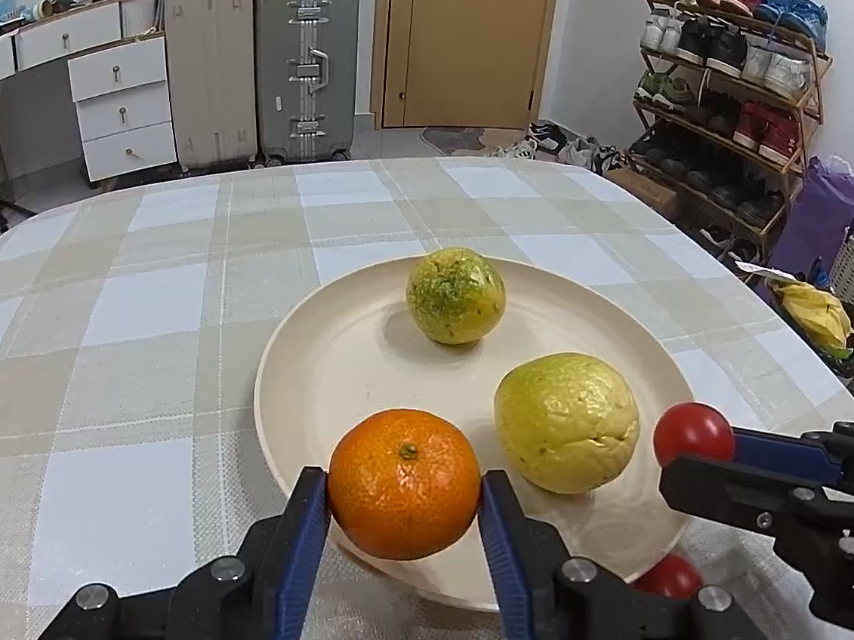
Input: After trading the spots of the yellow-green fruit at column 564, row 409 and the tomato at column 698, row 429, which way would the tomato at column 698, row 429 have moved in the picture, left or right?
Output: left
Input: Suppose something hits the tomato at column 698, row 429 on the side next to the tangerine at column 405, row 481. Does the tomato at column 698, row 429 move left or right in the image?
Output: right
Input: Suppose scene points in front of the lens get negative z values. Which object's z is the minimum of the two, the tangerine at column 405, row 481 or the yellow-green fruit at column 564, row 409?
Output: the yellow-green fruit
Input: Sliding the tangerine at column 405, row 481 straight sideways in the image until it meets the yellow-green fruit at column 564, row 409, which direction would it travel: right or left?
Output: right
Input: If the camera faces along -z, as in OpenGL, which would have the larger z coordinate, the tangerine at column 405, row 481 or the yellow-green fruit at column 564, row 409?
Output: the tangerine
